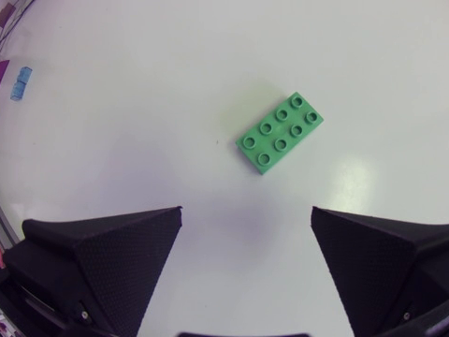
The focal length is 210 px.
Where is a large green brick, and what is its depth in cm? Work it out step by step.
Pixel: (280, 134)
Opposite edges: (265, 116), (293, 148)
Span in the image = sqrt((293 - 265)^2 + (148 - 116)^2) = 43 px
Physical span ≈ 3.1 cm
Distance = focal length * physical span / span in the image = 210 * 3.1 / 43 = 15.1 cm
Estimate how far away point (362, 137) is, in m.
0.171
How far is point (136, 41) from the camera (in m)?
0.197
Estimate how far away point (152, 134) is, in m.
0.180
